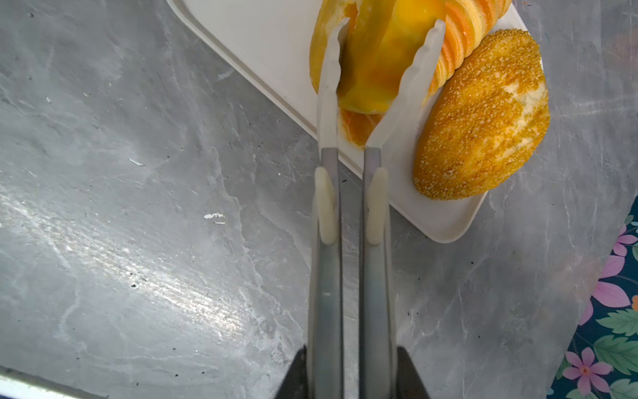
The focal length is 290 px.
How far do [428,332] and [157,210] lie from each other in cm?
26.3

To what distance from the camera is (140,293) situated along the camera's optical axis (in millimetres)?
202

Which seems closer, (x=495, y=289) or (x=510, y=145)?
(x=510, y=145)

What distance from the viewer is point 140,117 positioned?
0.627 feet

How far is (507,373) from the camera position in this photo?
1.120 feet

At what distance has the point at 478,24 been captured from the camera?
0.226 m

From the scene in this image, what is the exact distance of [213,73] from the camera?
0.201m

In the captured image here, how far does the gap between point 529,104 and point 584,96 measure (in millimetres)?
211

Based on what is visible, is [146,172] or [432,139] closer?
[146,172]

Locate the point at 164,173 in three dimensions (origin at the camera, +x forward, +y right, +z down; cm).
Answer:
(19.9, -9.7, -1.6)

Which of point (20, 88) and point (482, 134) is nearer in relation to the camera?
point (20, 88)

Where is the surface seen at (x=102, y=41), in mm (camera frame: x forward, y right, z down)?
(181, -123, -85)

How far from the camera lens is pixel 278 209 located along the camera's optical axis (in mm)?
225

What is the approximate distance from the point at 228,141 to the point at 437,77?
0.164 meters

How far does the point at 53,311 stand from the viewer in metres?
0.189

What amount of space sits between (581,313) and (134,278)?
54.1cm

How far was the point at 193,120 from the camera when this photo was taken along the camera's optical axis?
0.656 feet
